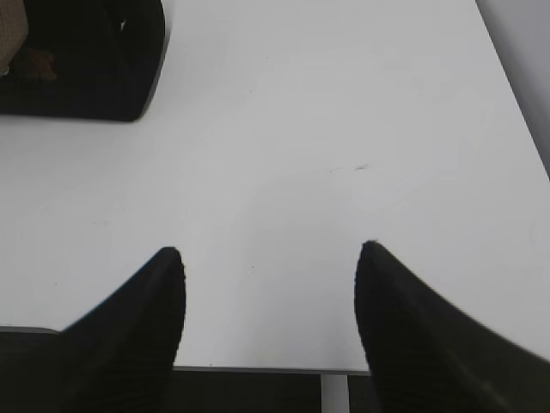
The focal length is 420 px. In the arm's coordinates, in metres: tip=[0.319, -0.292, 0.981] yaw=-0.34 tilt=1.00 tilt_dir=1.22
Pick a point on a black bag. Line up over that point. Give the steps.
Black bag: pixel (87, 60)
Where the gripper would land: (264, 390)
Offset right in the picture ≈ -0.160 m
Offset up in the picture ≈ 0.268 m
Picture right, in the arm's axes = (cos(yaw), sin(yaw)) = (cos(-0.34), sin(-0.34)) = (0.943, -0.333)
Picture up, in the arm's axes = (-sin(yaw), cos(yaw)) = (0.333, 0.943)
Move = offset right · picture right + offset up · picture up = -0.160 · (0.943, -0.333) + 0.268 · (0.333, 0.943) = (-0.062, 0.306) m
Target = tip + move = (0.319, -0.292) + (-0.062, 0.306) = (0.257, 0.014) m
Distance to move = √((-0.062)² + 0.306²) = 0.312 m
Lined up before moving (within 0.02 m)? 0.312 ≥ 0.02, so no
